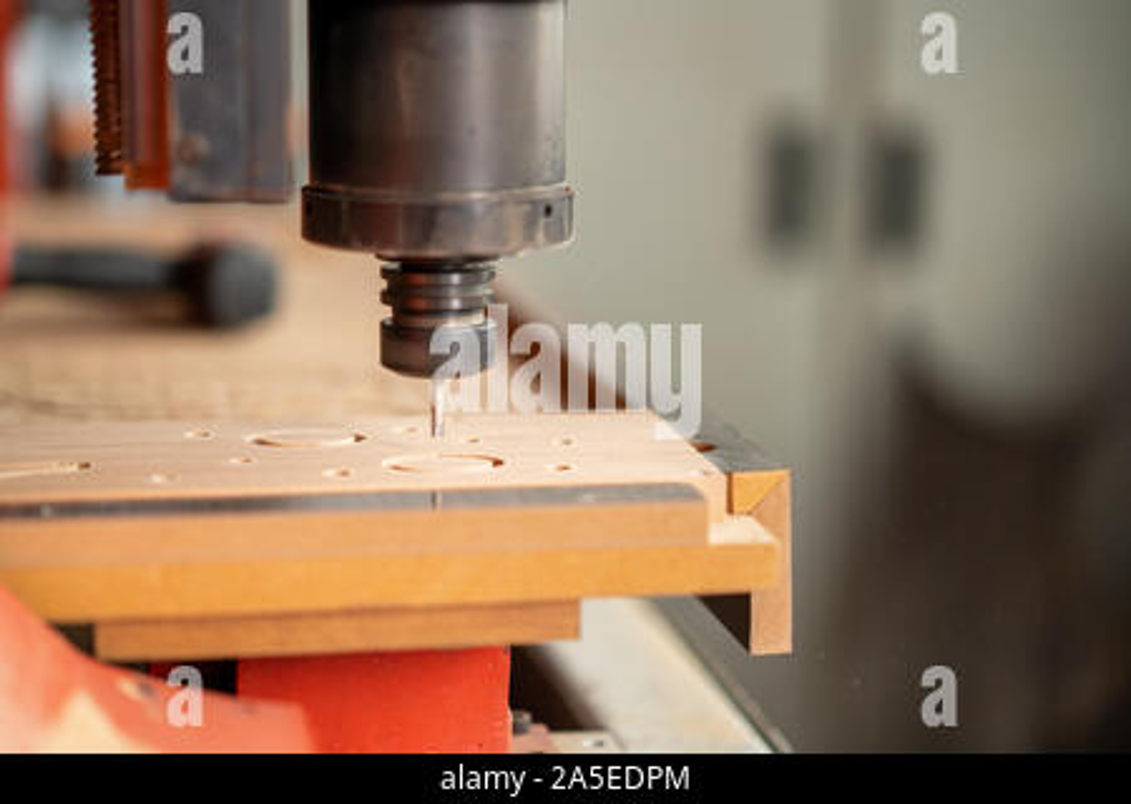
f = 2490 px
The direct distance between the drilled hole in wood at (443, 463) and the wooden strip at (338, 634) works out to 9 centimetres.
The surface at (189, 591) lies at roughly 69 centimetres from the camera.
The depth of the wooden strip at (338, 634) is 70 centimetres.
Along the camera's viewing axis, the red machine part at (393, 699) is 73 centimetres out.
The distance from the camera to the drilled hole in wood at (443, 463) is 77 centimetres.
